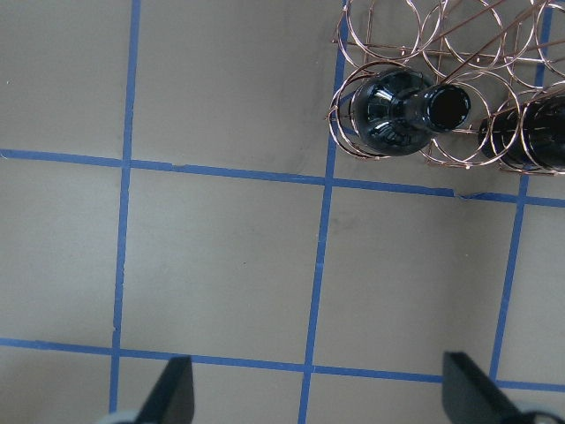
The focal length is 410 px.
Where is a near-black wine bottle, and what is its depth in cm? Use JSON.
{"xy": [399, 109], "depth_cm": 29.4}
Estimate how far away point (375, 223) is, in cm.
50.4
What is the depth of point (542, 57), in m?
0.479
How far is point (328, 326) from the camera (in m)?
0.518
